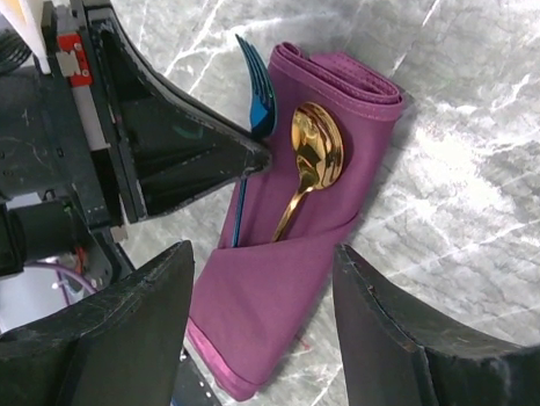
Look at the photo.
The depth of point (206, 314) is 340 mm.
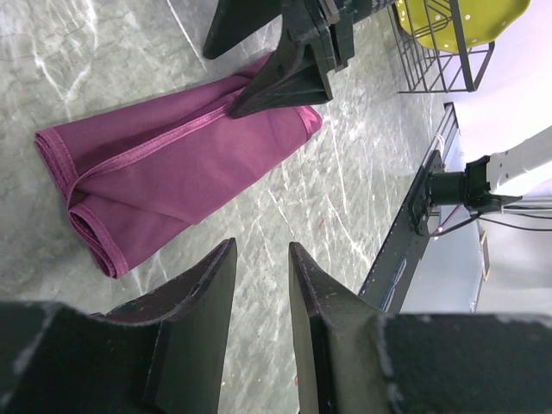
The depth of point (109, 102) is 218 mm.
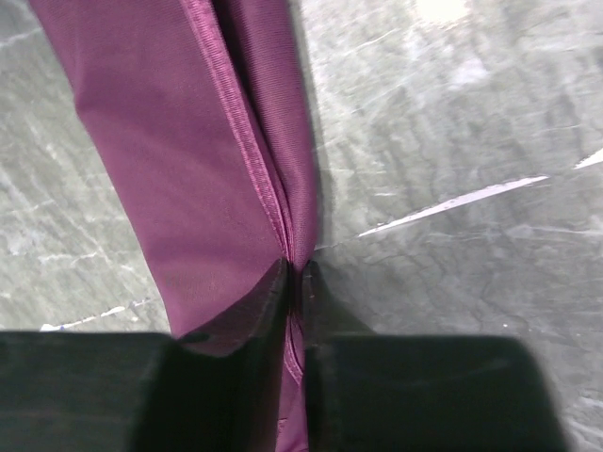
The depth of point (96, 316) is 211 mm.
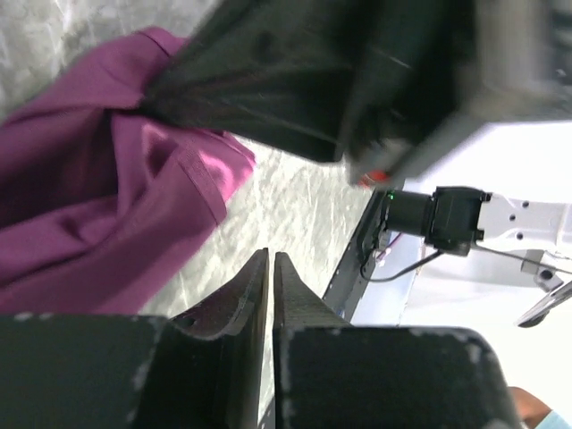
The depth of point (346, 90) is 105 mm.
